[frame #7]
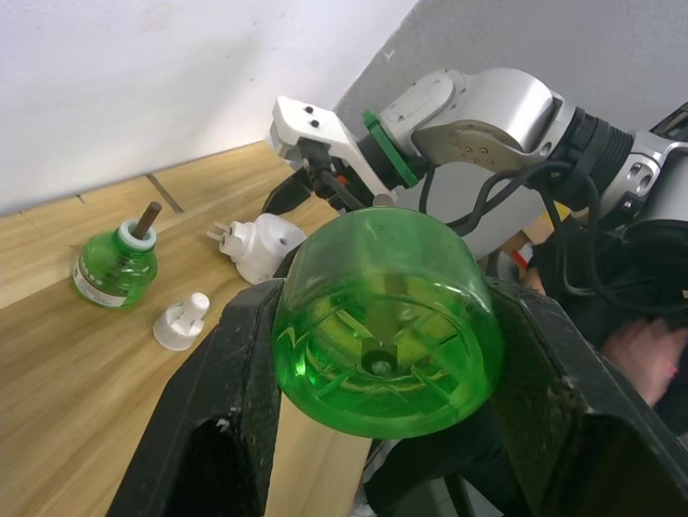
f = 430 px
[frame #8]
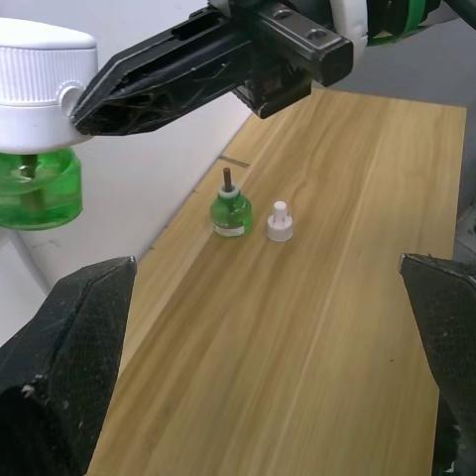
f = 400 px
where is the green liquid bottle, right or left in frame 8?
Left
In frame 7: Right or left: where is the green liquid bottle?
Left
